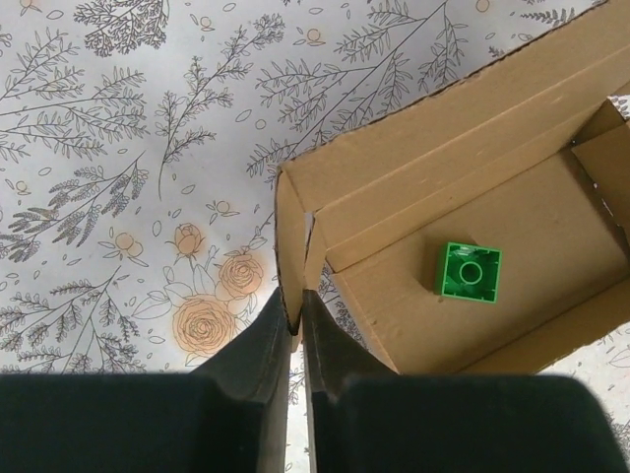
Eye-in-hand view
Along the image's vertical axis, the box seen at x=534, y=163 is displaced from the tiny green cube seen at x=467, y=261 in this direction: up.
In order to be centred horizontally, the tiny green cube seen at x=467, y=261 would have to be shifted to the left.
